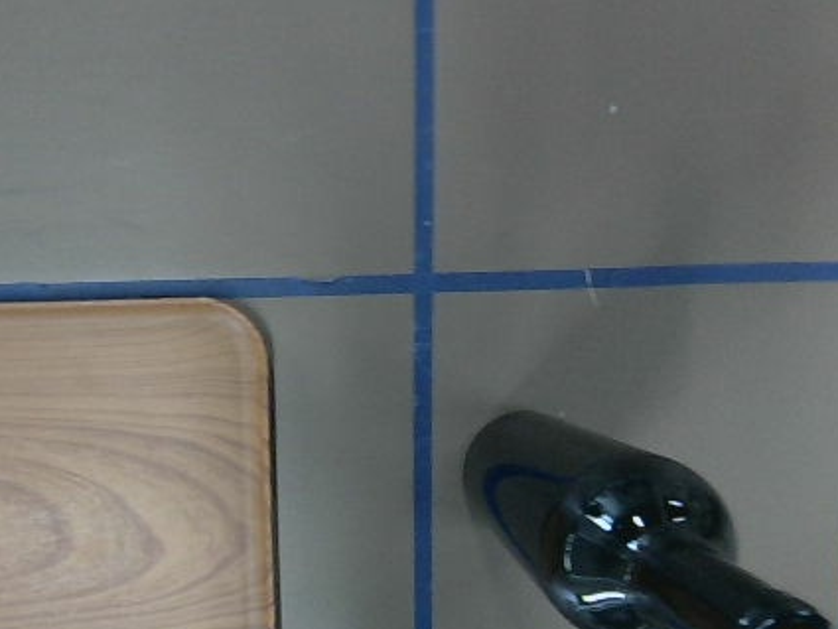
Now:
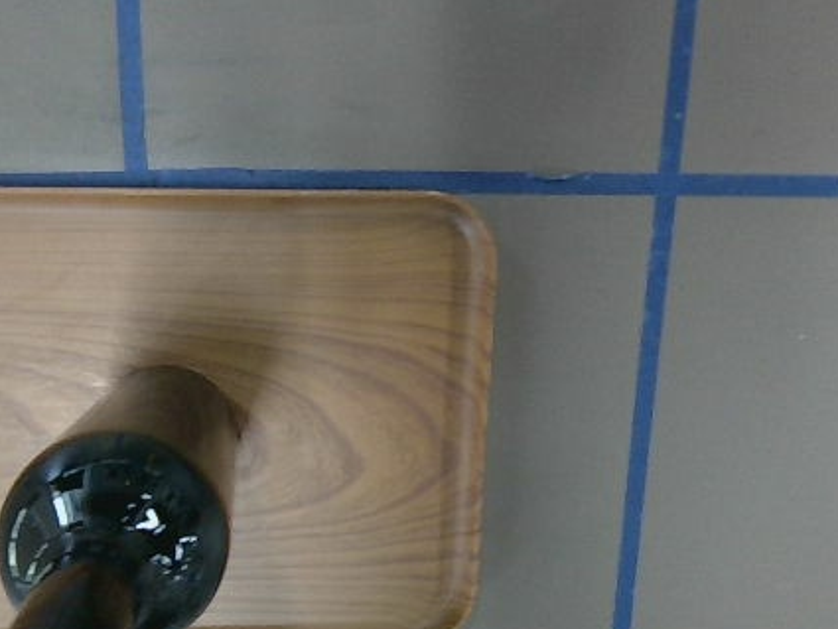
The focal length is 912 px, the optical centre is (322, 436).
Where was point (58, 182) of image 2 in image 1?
out of view
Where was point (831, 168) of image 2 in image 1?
[571, 263]
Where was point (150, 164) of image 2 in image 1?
out of view
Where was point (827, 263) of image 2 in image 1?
[577, 347]
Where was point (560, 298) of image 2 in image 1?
[335, 388]
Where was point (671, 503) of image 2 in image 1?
[458, 573]
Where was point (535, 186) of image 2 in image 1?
[302, 289]
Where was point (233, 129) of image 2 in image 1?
[24, 249]
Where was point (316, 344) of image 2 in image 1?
[112, 437]
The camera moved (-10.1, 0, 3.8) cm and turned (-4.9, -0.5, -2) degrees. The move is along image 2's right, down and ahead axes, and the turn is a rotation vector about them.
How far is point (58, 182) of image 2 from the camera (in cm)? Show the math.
Match in image 1: out of view, so can't triangulate
Depth ~ 40.8 cm
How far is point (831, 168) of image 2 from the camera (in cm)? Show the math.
Match in image 1: (571, 263)
Lens distortion: small
Without the rotation = (571, 263) rotated by (4.9, 0.5, 2) degrees = (592, 189)
Shift in x = 592 - 831 = -239 px
Pixels from centre = 592 - 322 = 270 px
Depth = (focal length * move right - pixels from centre * move ahead) / shift = (912 * (-10.1) - 270 * 3.8) / (-239) = (-9211.2 - 1026) / (-239) = -10237.2 / (-239) = 42.8 cm
